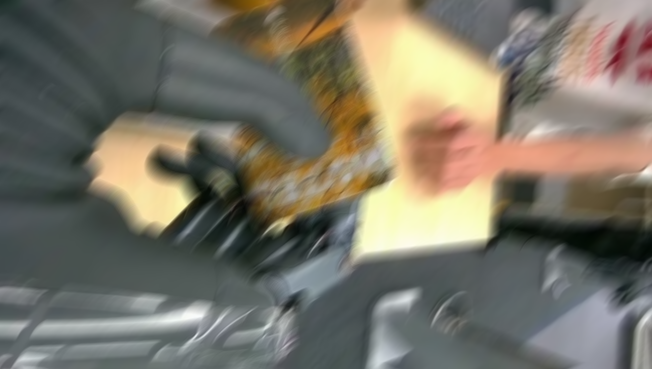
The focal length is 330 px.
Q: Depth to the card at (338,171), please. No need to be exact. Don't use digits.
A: five inches
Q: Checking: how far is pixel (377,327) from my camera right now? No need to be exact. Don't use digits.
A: sixty-two inches
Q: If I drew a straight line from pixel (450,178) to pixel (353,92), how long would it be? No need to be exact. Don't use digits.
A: twelve inches
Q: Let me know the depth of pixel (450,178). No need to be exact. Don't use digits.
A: sixteen inches
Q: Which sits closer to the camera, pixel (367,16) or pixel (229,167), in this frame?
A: pixel (229,167)
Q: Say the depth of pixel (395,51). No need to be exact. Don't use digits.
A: fifteen inches
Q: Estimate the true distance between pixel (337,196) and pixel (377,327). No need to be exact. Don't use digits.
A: sixty-three inches
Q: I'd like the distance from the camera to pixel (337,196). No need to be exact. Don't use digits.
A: five inches
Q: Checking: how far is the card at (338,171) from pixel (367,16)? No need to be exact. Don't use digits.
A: eleven inches
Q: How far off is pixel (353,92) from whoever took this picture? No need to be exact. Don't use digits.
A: five inches
